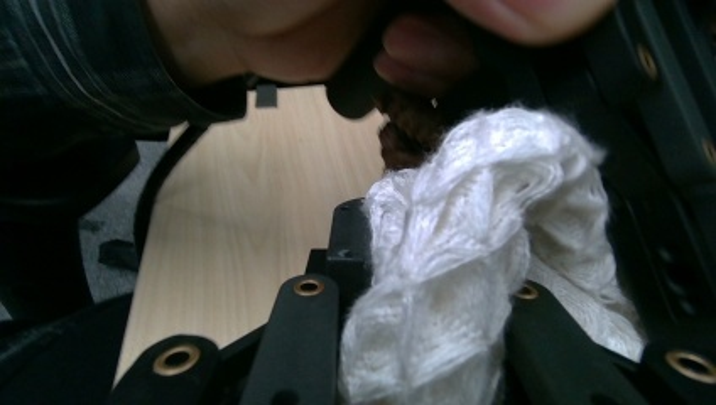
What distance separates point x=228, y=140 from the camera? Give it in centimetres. 31.5
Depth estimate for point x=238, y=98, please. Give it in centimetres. 17.8
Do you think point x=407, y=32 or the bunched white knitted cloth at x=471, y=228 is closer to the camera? bunched white knitted cloth at x=471, y=228
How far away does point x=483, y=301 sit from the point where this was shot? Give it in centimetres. 6.1
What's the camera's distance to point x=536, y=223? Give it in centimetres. 7.7
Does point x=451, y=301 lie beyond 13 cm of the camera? no
